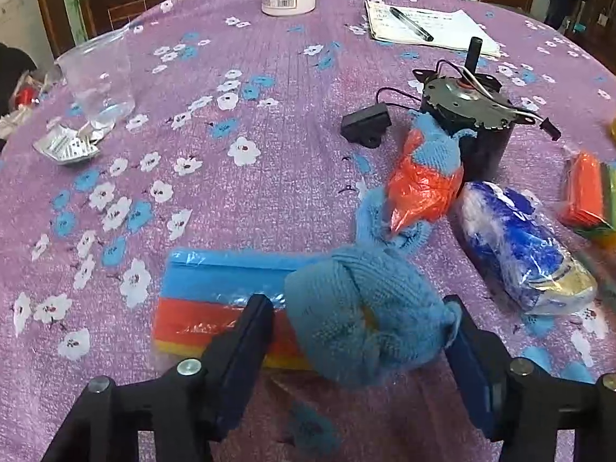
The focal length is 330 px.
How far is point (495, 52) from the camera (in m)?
0.368
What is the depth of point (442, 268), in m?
0.158
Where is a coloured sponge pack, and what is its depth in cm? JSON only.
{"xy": [594, 199], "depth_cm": 17.8}
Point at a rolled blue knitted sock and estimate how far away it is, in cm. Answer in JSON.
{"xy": [365, 323], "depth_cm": 9.5}
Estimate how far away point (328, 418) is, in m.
0.109
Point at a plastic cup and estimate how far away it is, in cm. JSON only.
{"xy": [98, 83], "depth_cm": 21.1}
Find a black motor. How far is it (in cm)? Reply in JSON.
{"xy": [470, 110], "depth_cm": 16.5}
